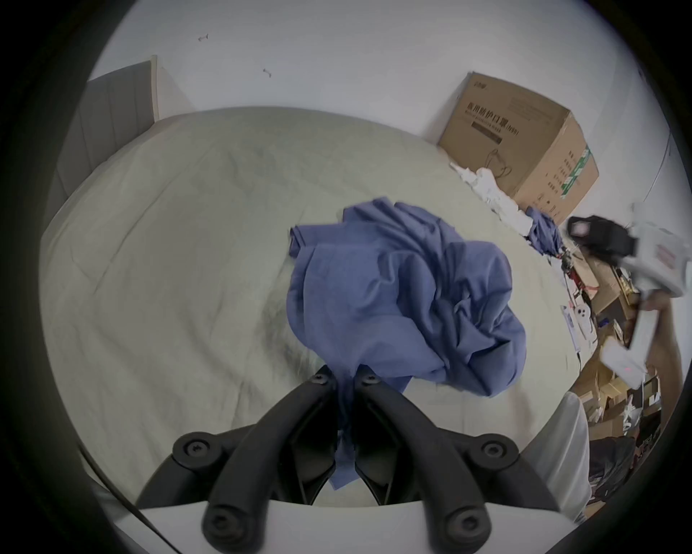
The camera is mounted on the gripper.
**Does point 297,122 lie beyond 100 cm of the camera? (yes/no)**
no

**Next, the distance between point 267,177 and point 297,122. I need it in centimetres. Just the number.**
40.2

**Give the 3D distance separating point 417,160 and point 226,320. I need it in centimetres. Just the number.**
65.7

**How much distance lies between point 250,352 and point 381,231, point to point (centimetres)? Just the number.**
19.6

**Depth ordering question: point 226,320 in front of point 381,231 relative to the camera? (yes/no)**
yes

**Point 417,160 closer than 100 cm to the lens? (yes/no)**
yes

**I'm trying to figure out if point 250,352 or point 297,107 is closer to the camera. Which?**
point 250,352

